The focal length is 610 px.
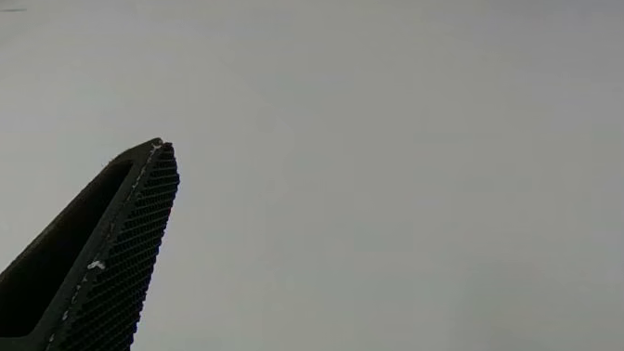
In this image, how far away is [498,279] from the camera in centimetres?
25.3

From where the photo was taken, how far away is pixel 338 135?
1.092ft

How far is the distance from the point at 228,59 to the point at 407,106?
4.90 inches

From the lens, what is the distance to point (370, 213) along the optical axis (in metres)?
0.288

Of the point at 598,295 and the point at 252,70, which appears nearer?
the point at 598,295

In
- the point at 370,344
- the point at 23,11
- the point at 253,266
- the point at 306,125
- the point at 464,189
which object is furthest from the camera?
the point at 23,11

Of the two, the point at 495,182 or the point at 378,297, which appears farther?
the point at 495,182

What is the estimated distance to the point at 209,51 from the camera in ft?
1.339

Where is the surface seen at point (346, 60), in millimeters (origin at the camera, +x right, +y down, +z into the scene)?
(23, -74, 389)

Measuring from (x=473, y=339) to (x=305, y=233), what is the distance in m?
0.090

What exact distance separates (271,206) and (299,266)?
0.041 meters

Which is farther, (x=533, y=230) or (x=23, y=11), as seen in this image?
(x=23, y=11)

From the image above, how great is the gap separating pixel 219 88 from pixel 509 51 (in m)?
0.186

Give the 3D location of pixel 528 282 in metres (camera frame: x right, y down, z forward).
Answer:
(0.092, 0.046, 0.251)

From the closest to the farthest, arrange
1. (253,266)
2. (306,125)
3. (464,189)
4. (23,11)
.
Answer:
1. (253,266)
2. (464,189)
3. (306,125)
4. (23,11)

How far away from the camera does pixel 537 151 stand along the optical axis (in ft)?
1.018

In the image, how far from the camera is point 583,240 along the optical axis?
0.868ft

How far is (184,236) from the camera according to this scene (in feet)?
0.940

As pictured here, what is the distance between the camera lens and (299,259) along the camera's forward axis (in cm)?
27.1

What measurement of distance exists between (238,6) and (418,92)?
169 mm

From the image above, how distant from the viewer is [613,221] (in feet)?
0.890

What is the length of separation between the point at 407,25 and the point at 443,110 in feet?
0.326

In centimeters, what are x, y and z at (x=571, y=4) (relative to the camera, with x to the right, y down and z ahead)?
(18.8, -12.4, 42.4)
